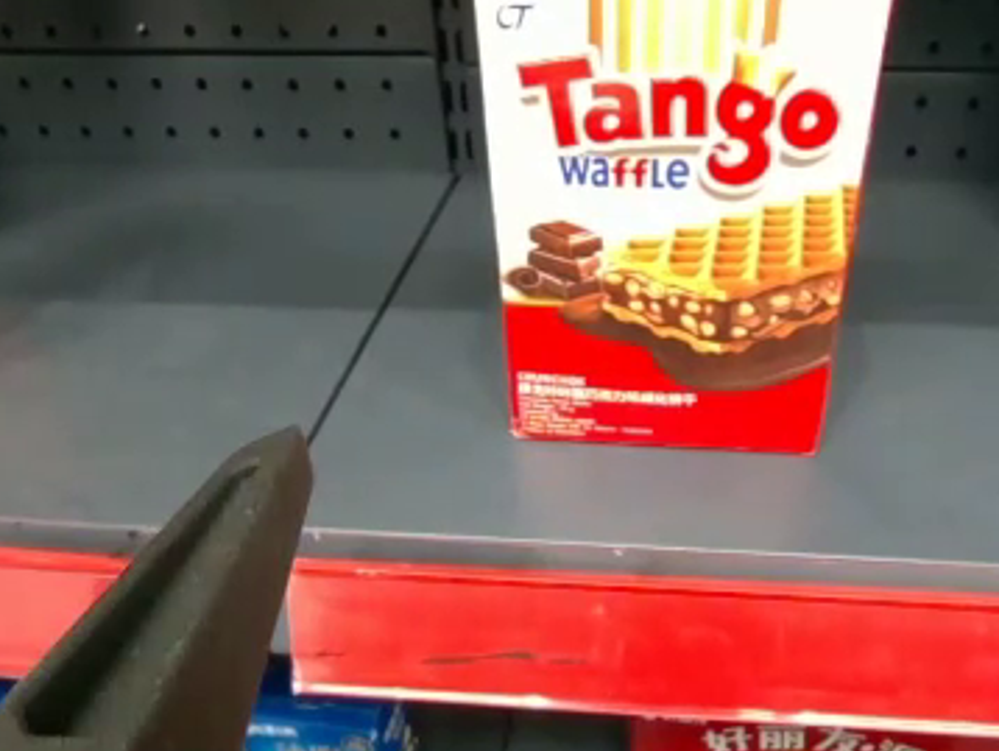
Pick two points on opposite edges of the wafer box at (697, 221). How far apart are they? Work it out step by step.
Actual span: about 10.8 cm
Edge pixels: (495, 221), (855, 221)
Span in the image = 855 - 495 = 360 px
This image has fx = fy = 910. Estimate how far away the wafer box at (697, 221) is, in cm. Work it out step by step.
Depth = focal length * actual span / span in the image = 910 * 10.8 / 360 = 27.3 cm
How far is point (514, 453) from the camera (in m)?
0.307
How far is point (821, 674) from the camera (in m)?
0.264
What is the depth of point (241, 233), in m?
0.442
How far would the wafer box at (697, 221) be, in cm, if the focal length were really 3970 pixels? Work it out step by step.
Depth = focal length * actual span / span in the image = 3970 * 10.8 / 360 = 119.1 cm
